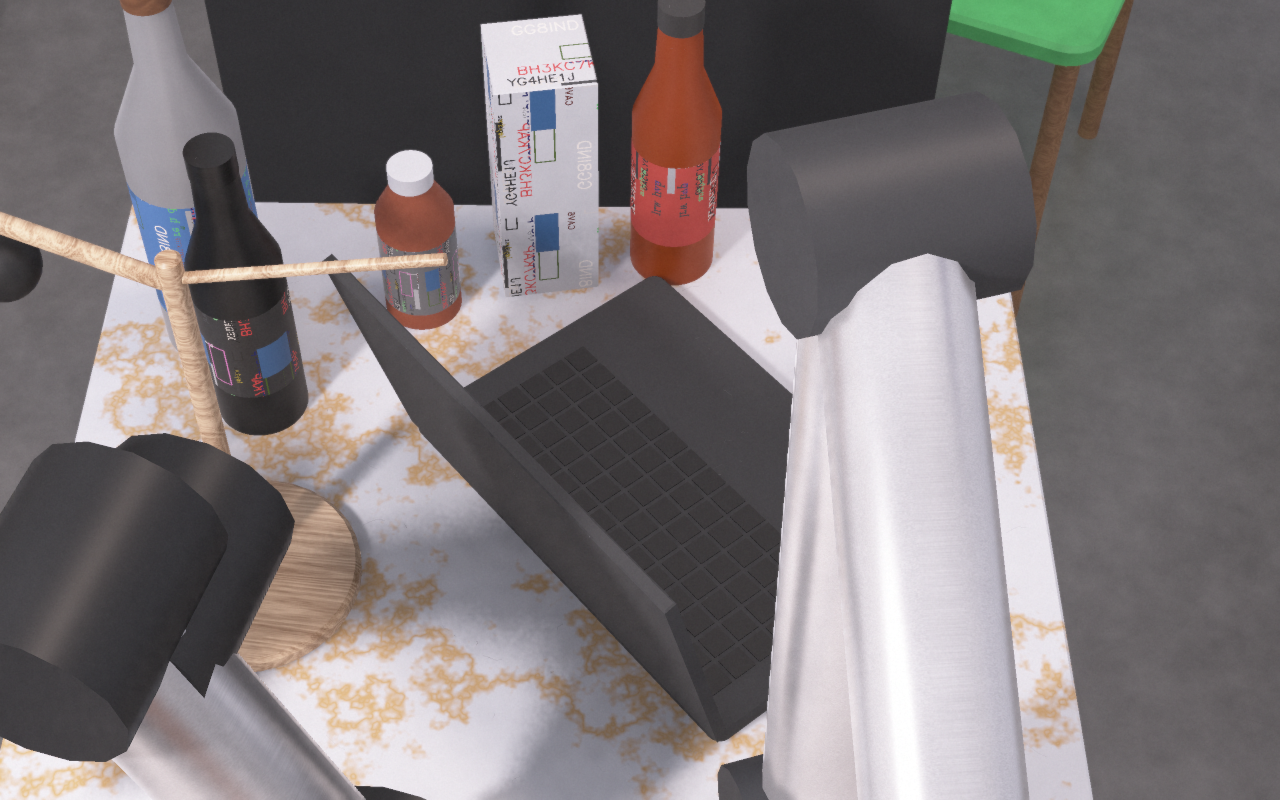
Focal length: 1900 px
[INFO] the laptop depth estimate: 1.2 m.
[INFO] the bottle located at (418, 230) depth (from camera): 1.3 m.
[INFO] camera depth of the box: 1.2 m.
